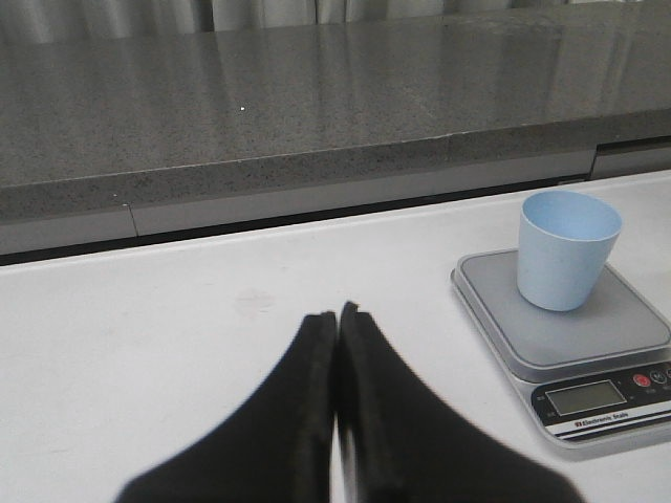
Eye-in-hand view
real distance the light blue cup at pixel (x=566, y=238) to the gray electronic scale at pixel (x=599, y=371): 11.1 cm
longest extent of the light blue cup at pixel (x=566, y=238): 10.0 cm
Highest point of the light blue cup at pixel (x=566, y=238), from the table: 12.0 cm
